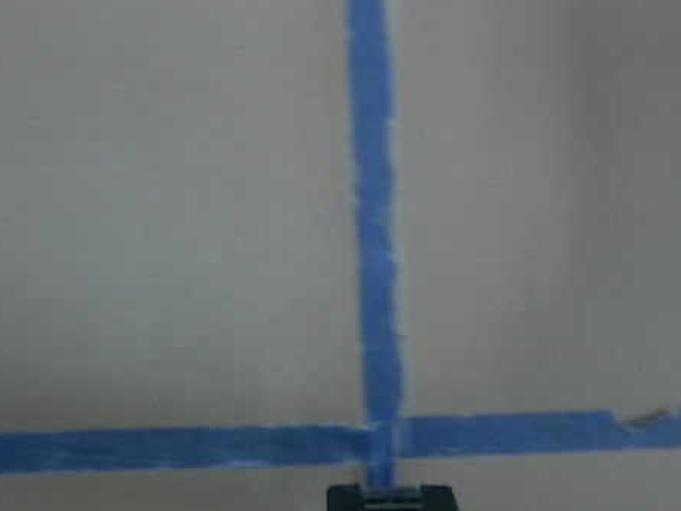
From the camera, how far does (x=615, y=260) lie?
16.7 cm

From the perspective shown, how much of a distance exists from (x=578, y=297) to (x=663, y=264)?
2.2 centimetres

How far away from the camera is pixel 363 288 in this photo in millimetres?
166

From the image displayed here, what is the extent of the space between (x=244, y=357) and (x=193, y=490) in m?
0.035

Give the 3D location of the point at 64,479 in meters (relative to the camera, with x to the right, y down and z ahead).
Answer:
(-0.066, 0.054, 0.167)

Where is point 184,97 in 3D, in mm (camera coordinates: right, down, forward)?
(-36, -36, 163)

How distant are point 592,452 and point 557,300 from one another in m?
0.038

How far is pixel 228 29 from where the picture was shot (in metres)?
0.163

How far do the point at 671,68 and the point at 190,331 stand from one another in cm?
12.8

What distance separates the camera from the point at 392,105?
16.4 cm

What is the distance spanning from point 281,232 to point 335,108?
31mm

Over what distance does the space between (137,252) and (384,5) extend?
0.081 metres

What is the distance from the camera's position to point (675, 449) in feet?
0.556

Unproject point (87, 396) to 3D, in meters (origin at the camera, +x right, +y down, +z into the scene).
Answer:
(-0.060, 0.034, 0.166)

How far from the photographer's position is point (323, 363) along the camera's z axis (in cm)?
16.7

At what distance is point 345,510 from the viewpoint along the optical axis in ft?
0.467

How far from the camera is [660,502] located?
0.558ft

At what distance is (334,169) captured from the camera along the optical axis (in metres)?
0.165
